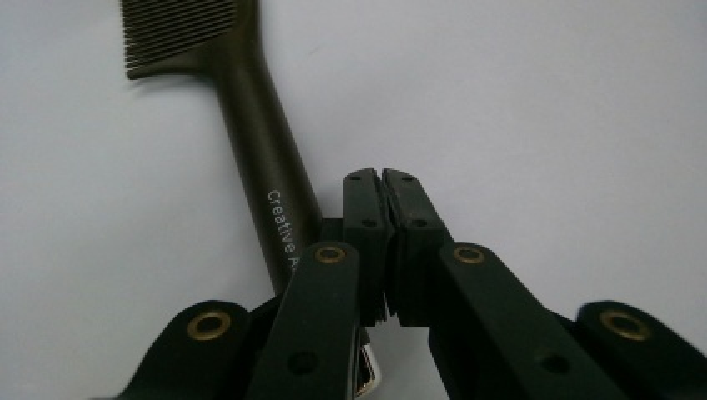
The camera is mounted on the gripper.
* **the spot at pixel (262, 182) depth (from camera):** 9 cm.
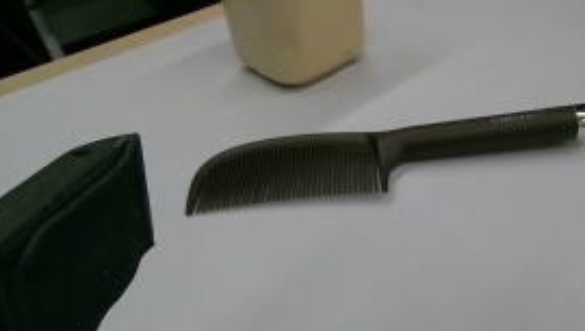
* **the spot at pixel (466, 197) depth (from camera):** 23 cm.
